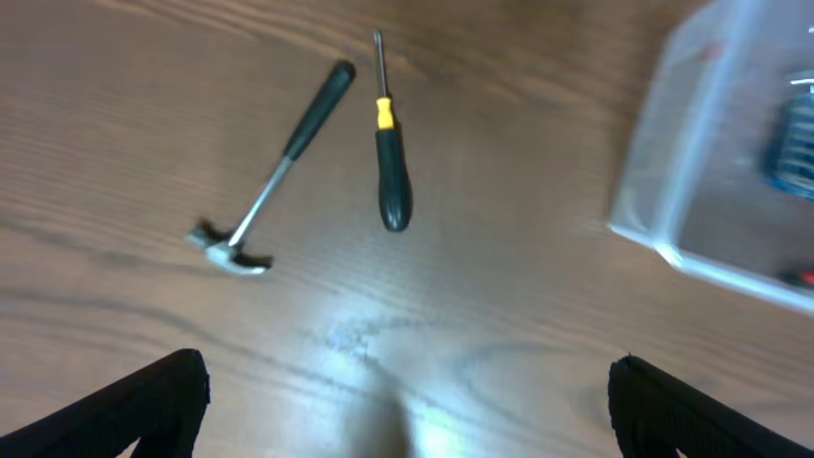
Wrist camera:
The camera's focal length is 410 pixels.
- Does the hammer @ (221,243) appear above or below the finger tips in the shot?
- above
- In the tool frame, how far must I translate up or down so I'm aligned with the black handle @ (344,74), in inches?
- 1.6 in up
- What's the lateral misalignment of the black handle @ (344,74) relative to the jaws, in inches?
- 1.9 in left
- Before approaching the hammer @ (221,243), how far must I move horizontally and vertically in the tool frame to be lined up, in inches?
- 5.7 in left, then 3.1 in down
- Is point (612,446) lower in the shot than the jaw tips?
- yes
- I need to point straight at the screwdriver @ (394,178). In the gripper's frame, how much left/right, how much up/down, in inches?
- 0.4 in left, then 1.2 in down
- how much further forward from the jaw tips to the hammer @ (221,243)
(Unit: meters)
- ~0.211 m
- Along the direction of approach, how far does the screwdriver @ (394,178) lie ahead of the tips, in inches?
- ~8.9 in
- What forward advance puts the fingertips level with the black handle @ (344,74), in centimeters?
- ~25.8 cm
